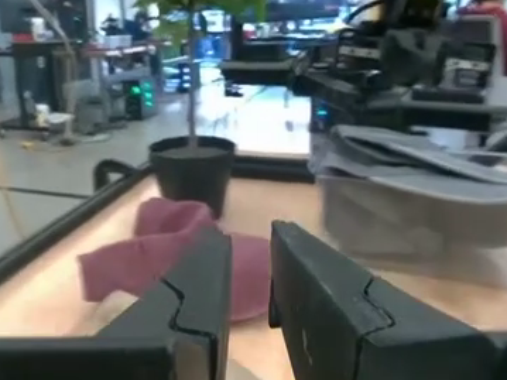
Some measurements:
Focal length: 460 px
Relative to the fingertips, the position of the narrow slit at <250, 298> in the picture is lower.
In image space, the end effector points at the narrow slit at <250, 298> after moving down.
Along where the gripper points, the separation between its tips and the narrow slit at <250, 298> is 24.7 centimetres.
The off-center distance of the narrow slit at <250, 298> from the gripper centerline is 3.1 centimetres right.
